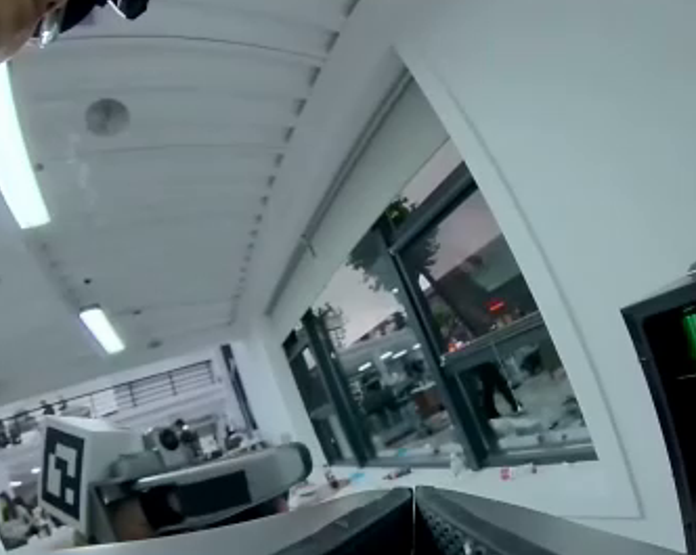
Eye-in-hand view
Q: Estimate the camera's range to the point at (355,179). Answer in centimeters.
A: 224.4 centimeters
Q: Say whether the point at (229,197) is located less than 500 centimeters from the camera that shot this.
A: Yes
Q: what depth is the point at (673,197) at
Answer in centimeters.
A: 57.5 centimeters
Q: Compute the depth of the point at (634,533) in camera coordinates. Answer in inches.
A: 23.2 inches
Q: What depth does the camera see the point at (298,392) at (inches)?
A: 155.2 inches
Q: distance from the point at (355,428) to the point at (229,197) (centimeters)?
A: 245.4 centimeters
